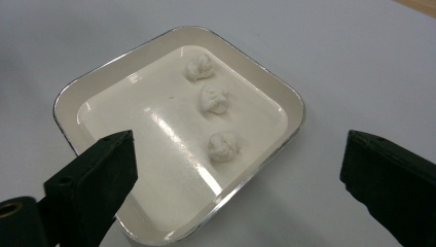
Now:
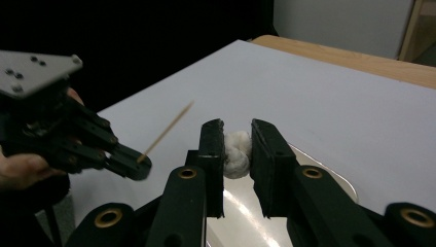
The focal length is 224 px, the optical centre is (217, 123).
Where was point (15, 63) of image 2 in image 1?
out of view
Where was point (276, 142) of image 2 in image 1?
on the gripper
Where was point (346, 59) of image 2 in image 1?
out of view
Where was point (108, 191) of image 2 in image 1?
out of view
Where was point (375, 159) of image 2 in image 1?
[326, 70]
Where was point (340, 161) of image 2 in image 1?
[286, 70]
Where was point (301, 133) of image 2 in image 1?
[243, 34]
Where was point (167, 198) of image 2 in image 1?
on the gripper
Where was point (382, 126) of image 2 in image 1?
[337, 35]
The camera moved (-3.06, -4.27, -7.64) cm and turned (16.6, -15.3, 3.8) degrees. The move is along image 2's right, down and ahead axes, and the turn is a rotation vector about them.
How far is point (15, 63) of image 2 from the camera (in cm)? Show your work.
Same point in image 1: out of view, so can't triangulate
Estimated depth ~ 17.4 cm
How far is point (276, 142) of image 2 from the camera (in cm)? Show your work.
Same point in image 1: it moves with the camera, so can't triangulate
Estimated depth ~ 8.2 cm
